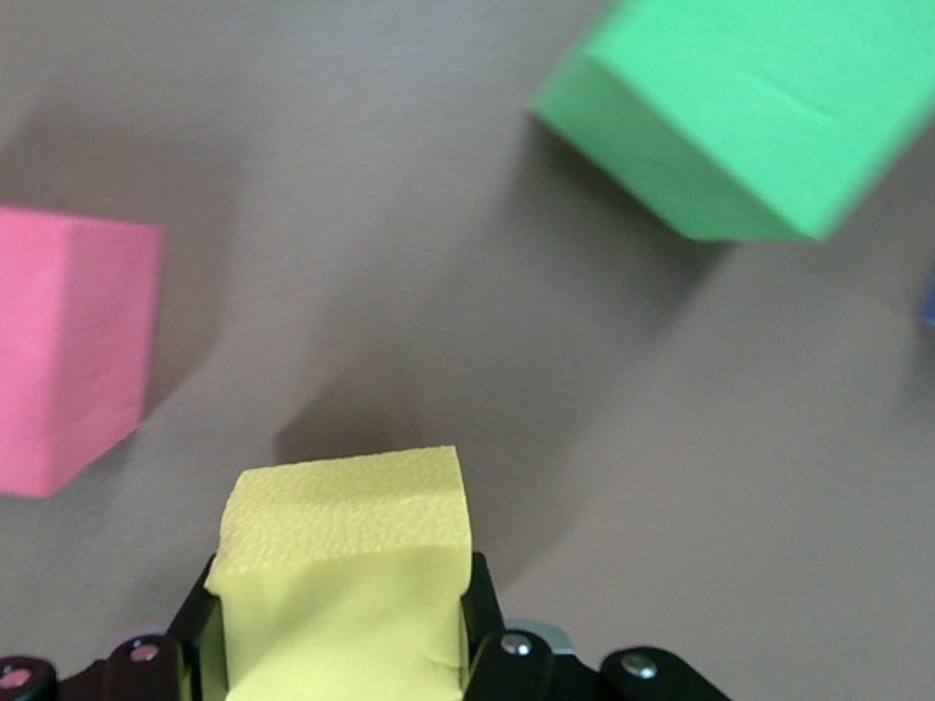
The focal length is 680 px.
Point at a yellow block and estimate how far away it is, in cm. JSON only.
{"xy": [339, 576], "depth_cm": 13.4}
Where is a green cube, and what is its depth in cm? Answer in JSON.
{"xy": [764, 70], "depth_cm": 13.4}
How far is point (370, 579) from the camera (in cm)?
13.4
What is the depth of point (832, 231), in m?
0.198
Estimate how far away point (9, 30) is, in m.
0.186
